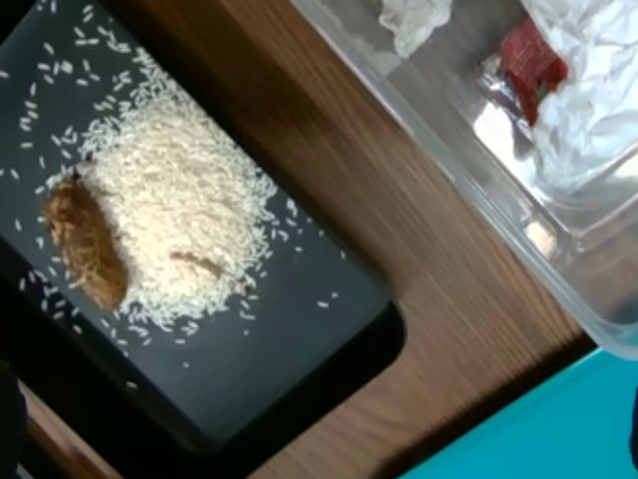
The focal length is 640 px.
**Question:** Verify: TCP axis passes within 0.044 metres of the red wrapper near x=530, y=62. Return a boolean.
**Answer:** false

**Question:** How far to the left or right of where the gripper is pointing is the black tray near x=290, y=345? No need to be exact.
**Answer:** I'd say 0.02 metres to the left.

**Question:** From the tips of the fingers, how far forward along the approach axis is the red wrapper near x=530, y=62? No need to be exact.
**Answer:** That'd be 0.20 metres.

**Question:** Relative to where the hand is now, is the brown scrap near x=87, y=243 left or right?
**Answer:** Confirmed: left.

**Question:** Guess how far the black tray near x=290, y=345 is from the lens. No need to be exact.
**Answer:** It's 0.36 metres away.

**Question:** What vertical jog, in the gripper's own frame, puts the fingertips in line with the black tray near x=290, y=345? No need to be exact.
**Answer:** The gripper's vertical error to the black tray near x=290, y=345, expressed in its own frame, is 0.18 metres down.

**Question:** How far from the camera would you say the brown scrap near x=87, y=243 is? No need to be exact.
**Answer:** Around 0.34 metres.

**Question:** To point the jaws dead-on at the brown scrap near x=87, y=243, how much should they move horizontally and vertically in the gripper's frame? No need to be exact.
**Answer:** Shift 0.13 metres to the left and 0.11 metres down.

